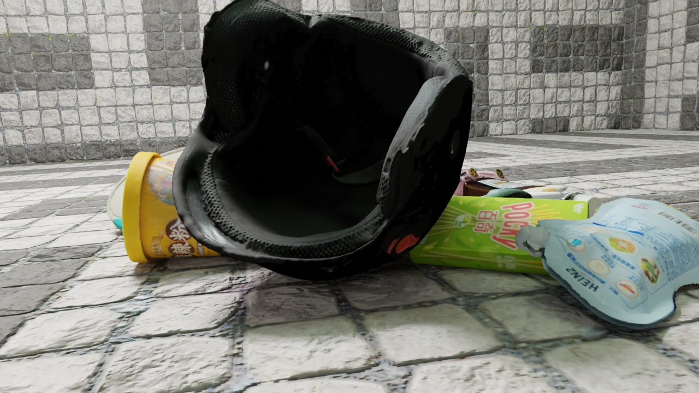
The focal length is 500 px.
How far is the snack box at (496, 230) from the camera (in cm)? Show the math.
Edges: (409, 255), (599, 202)
Physical span ≈ 18.8 cm
Span in pixels = √((599 - 409)² + (255 - 202)²) = 197 px
Distance = focal length × physical span / span in pixels = 500 × 18.8 / 197 = 47.7 cm
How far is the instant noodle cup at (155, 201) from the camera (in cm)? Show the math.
Edges: (146, 152), (146, 262)
Physical span ≈ 11.9 cm
Span in pixels = 262 - 152 = 110 px
Distance = focal length × physical span / span in pixels = 500 × 11.9 / 110 = 54.1 cm
